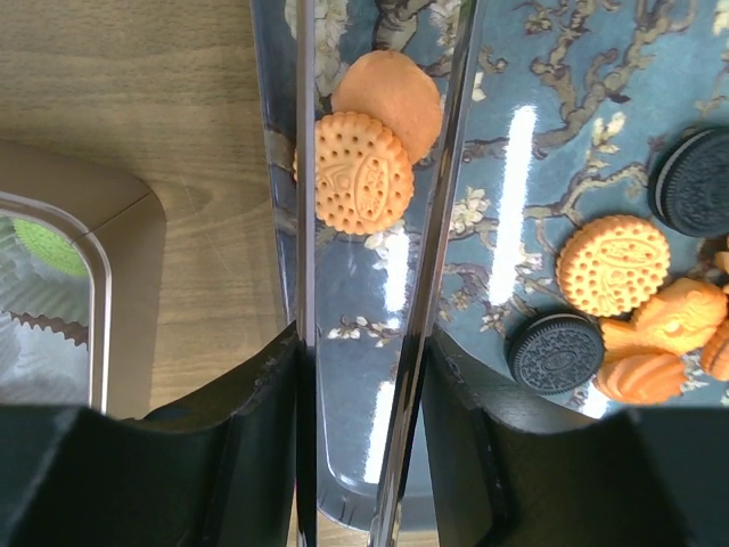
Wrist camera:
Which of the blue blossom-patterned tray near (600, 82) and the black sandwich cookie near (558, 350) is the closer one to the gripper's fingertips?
The black sandwich cookie
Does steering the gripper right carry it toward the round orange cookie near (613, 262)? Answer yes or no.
Yes
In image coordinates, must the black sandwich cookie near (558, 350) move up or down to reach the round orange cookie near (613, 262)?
Up
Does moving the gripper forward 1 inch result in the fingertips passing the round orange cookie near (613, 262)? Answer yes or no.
No
